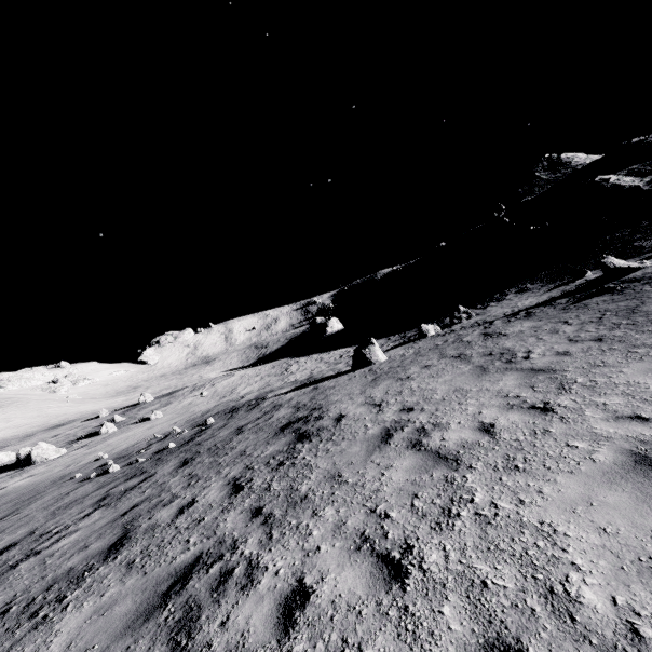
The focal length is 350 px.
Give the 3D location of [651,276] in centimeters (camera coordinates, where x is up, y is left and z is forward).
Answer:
(181, -1227, 1297)

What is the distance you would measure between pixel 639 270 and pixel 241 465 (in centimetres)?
1786

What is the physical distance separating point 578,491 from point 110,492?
1102cm

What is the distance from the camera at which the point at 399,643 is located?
275 centimetres

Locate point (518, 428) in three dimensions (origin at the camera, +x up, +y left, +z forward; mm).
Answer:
(-1684, -3153, 5643)

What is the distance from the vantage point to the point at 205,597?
402 centimetres

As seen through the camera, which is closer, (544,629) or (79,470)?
(544,629)

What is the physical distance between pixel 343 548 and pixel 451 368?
24.8ft

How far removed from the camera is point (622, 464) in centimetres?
403

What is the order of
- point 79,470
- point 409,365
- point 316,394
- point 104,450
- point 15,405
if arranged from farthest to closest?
point 15,405, point 104,450, point 79,470, point 316,394, point 409,365

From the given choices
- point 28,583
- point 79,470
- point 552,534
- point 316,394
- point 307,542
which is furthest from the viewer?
point 79,470

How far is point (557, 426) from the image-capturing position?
530 cm

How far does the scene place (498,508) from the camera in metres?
3.92

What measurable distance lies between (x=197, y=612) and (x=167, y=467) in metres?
7.37

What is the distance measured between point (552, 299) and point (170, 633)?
18697 mm

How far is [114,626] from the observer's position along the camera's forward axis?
4025 mm

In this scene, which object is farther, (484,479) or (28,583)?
(28,583)

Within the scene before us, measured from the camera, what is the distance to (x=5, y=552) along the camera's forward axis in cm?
777

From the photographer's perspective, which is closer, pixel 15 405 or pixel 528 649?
pixel 528 649

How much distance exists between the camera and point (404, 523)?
4.18 metres

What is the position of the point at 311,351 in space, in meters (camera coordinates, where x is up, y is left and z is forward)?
(-3.26, 1.78, 42.74)

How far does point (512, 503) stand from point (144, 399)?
4210cm

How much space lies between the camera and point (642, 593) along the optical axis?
2.58 m
